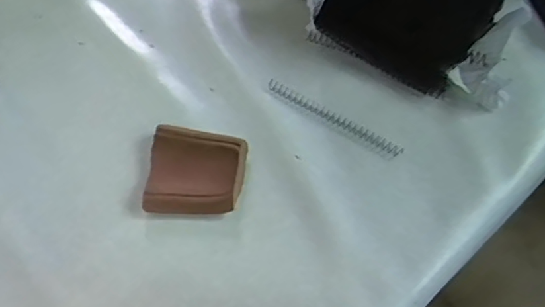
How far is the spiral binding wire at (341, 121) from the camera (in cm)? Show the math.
Opposite edges: (267, 82), (398, 154)
Real size ≈ 15.4 cm
Size in pixels = √((398 - 267)² + (154 - 82)²) = 149 px
Focal length ≈ 530 px
Depth = focal length · real size / size in pixels = 530 · 15.4 / 149 = 54.8 cm
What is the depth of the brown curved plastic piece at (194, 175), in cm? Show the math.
Opposite edges: (150, 170), (245, 170)
Real size ≈ 9.1 cm
Size in pixels = 245 - 150 = 95 px
Depth = focal length · real size / size in pixels = 530 · 9.1 / 95 = 50.8 cm
